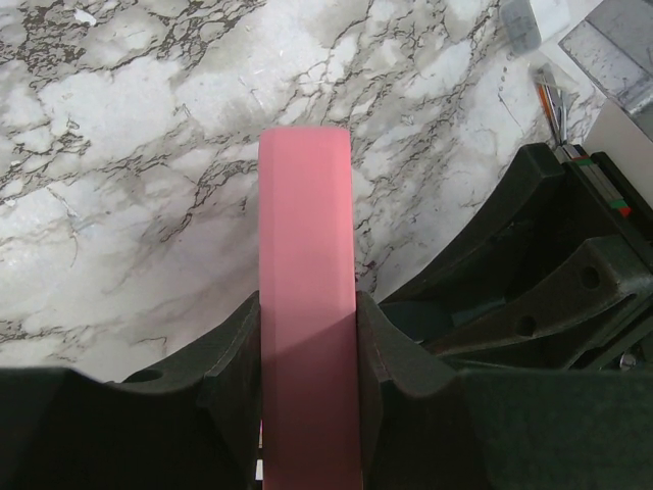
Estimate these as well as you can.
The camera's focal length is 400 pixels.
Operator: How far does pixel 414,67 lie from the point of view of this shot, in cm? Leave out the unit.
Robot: 27.7
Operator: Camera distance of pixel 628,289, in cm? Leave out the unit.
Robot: 12.5
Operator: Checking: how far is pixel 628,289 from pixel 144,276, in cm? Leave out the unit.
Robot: 20.5
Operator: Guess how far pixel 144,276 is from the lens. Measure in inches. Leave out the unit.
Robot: 8.0
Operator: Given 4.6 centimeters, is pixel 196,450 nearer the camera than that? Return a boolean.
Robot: false
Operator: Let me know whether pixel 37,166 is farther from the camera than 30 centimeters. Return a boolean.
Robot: false
